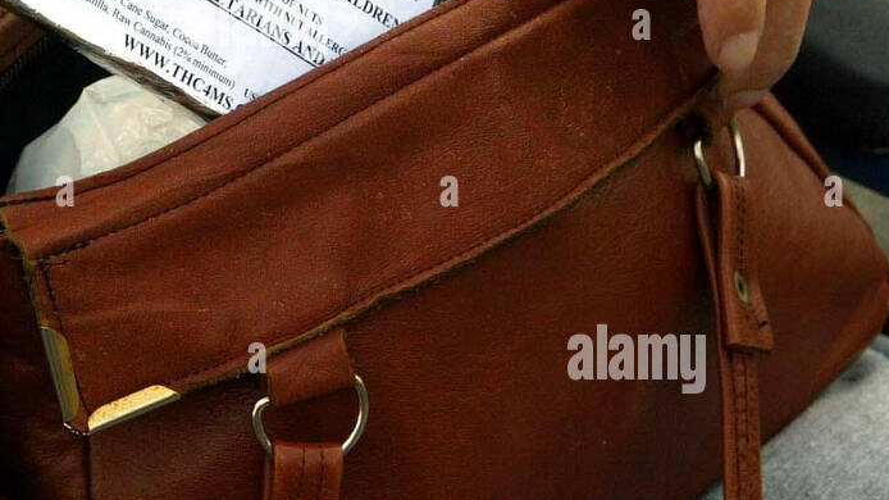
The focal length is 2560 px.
depth reading for the metal d-ring near column 347, row 439 = 19.5 in
physical length of the metal d-ring near column 347, row 439 = 0.9 in
depth at the brown leather handbag near column 323, row 314 = 19.3 in
the brown leather handbag near column 323, row 314 to the metal d-ring near column 347, row 439 straight line = 1.0 in
